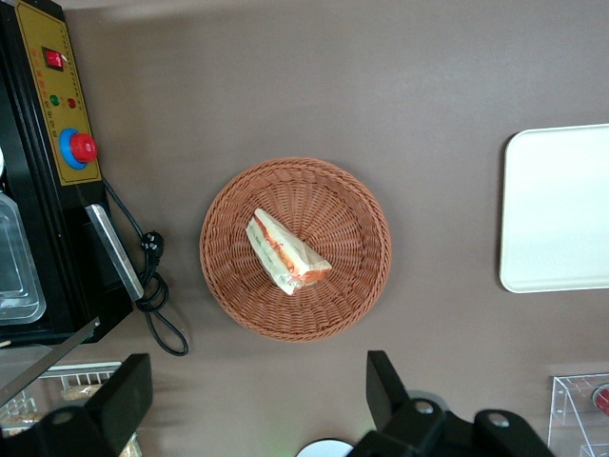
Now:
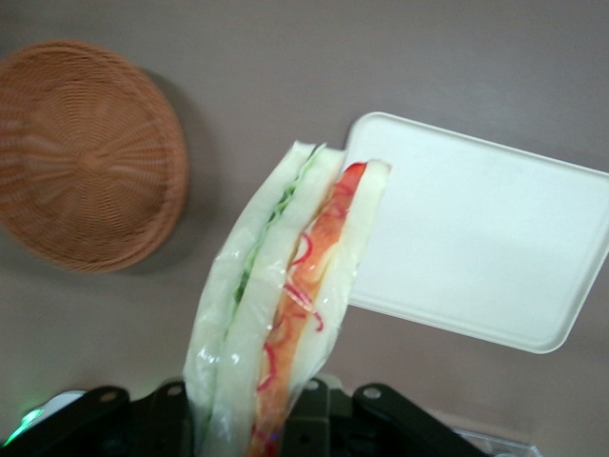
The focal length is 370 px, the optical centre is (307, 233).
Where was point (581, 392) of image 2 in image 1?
out of view
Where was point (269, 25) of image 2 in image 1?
[416, 90]
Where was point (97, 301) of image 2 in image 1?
[318, 359]
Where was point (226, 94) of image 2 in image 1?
[393, 156]
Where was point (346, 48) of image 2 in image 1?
[485, 87]
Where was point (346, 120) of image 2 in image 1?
[498, 145]
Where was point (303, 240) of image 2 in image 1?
out of view
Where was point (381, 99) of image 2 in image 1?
[524, 119]
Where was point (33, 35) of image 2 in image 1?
[223, 162]
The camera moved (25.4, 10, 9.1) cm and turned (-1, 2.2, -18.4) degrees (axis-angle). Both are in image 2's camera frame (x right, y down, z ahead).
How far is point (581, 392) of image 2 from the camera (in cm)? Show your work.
Same point in image 1: out of view, so can't triangulate
Depth by eye ~ 55.0 cm
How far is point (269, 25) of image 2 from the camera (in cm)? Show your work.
Same point in image 1: (416, 90)
Lens distortion: small
With the camera's turn undone = (416, 90) rotated by (1, -2.2, 18.4) degrees = (442, 124)
Shift in x = 442 - 269 = 173 px
Pixels from centre = 442 - 307 = 135 px
Depth = (focal length * move right - pixels from centre * move ahead) / shift = (370 * 25.4 - 135 * 9.1) / 173 = (9398 - 1228.5) / 173 = 8169.5 / 173 = 47.2 cm
